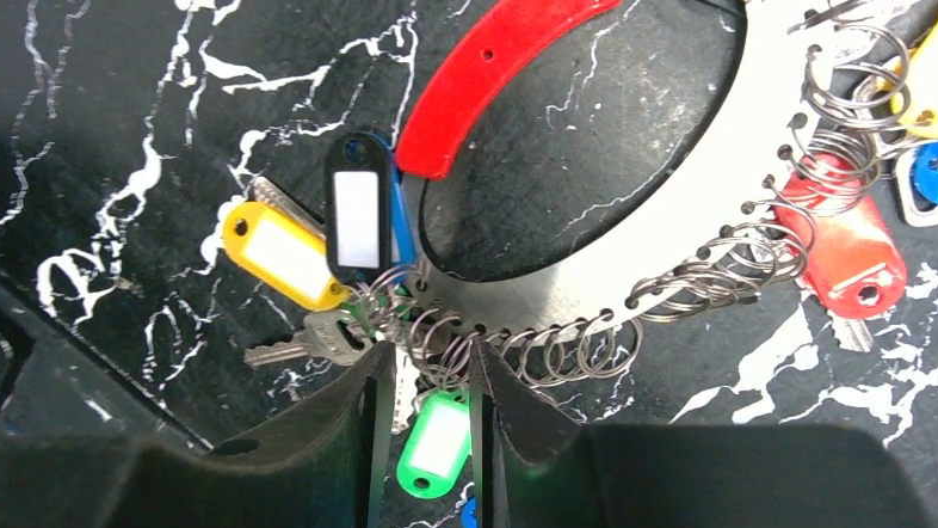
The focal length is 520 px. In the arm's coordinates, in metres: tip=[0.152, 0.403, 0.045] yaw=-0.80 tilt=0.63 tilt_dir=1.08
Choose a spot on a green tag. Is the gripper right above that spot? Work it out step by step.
Green tag: at (436, 450)
Going straight down, the gripper lands at: (449, 323)
Gap right in the picture ≈ -0.004 m
Gap up in the picture ≈ -0.046 m
Picture right, in the arm's axes = (cos(yaw), sin(yaw)) = (cos(-0.80), sin(-0.80)) = (0.697, -0.717)
Picture up, in the arm's axes = (-sin(yaw), cos(yaw)) = (0.717, 0.697)
Move = gap right × picture right + gap up × picture up = -0.004 × (0.697, -0.717) + (-0.046) × (0.717, 0.697) = (-0.036, -0.029) m
New position = tip + move = (0.152, 0.403) + (-0.036, -0.029) = (0.116, 0.374) m
Length of the move = √((-0.036)² + (-0.029)²) = 0.046 m
Lined up (within 0.02 m)? 0.046 ≥ 0.02, so no
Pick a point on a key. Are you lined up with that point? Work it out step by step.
Key: at (855, 337)
Going straight down, the gripper lands at: (449, 323)
Gap right in the picture ≈ 0.122 m
Gap up in the picture ≈ 0.002 m
Picture right, in the arm's axes = (cos(yaw), sin(yaw)) = (cos(-0.80), sin(-0.80)) = (0.697, -0.717)
Picture up, in the arm's axes = (-sin(yaw), cos(yaw)) = (0.717, 0.697)
Move = gap right × picture right + gap up × picture up = 0.122 × (0.697, -0.717) + 0.002 × (0.717, 0.697) = (0.086, -0.086) m
New position = tip + move = (0.152, 0.403) + (0.086, -0.086) = (0.238, 0.317) m
Length of the move = √(0.086² + (-0.086)²) = 0.122 m
Lined up (within 0.02 m)? 0.122 ≥ 0.02, so no
